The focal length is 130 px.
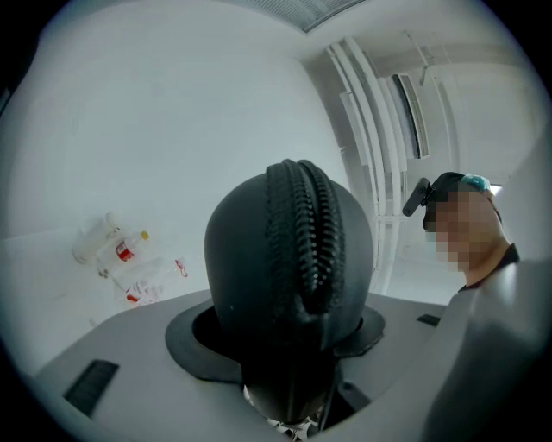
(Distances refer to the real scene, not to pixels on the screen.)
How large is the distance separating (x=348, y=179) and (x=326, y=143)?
1.933 feet

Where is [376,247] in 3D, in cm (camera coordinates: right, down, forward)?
(155.3, 41.6, 170.3)

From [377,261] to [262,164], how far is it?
232.0cm

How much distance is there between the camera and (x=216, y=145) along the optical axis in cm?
49.2

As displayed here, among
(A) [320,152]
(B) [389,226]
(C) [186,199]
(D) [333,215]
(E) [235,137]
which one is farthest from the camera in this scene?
(B) [389,226]

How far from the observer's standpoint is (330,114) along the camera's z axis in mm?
1188

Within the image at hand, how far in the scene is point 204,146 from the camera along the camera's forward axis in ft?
1.51

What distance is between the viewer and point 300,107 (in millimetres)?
844

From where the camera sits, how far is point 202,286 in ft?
1.58

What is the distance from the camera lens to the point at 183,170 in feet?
1.37

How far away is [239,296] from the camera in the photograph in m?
0.06

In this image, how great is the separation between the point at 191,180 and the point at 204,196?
0.08 metres

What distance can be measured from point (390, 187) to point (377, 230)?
0.63 m

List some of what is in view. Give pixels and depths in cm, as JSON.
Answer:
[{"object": "case", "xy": [251, 258], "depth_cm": 5.5}]

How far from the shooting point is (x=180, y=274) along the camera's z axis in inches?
16.74

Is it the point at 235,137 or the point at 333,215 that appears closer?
the point at 333,215

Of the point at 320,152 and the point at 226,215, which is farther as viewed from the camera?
the point at 320,152

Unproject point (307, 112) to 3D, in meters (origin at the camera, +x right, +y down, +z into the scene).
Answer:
(0.266, -0.920, 0.904)
